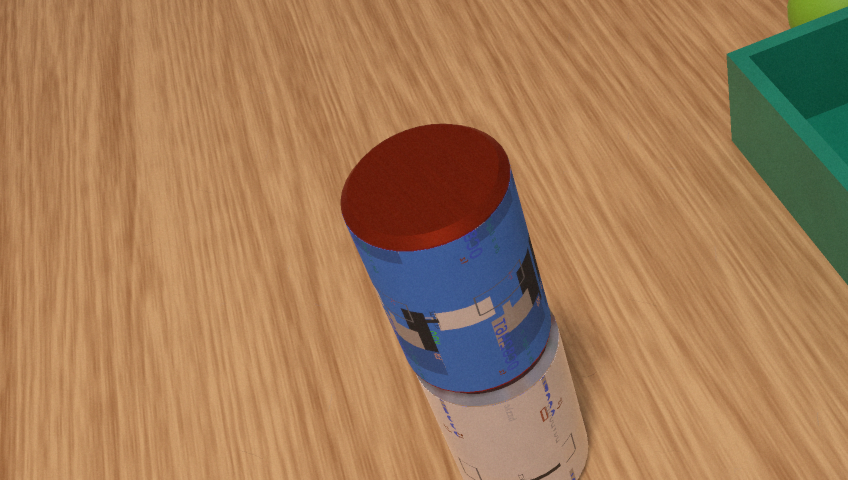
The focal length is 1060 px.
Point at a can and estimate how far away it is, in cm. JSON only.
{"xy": [449, 255], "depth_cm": 42.5}
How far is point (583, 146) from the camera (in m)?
0.75
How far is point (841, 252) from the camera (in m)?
0.61
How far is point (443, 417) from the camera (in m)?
0.52
